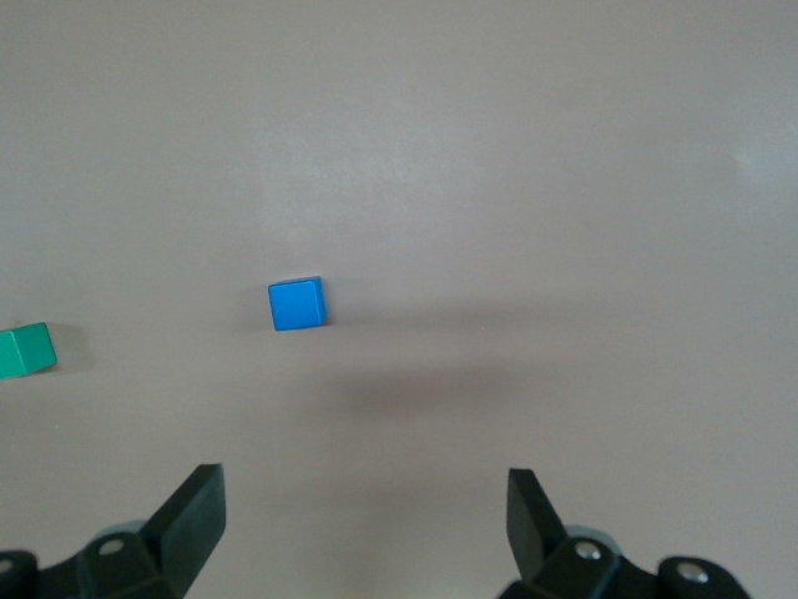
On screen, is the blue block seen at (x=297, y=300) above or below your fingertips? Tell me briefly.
The blue block seen at (x=297, y=300) appears above the fingertips in the shot.
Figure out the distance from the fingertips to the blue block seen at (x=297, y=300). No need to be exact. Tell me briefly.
roughly 36 centimeters
